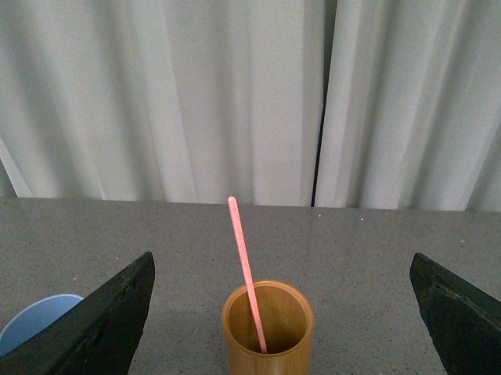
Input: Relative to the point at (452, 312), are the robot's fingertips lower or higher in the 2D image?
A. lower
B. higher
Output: B.
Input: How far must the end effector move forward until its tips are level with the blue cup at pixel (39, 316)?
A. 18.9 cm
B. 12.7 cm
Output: B.
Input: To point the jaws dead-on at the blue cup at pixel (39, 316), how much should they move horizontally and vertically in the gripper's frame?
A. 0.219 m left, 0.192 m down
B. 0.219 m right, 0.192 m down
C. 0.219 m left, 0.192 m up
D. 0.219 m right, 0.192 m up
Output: A.
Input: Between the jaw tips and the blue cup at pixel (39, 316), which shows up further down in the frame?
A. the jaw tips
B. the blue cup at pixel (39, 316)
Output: B.
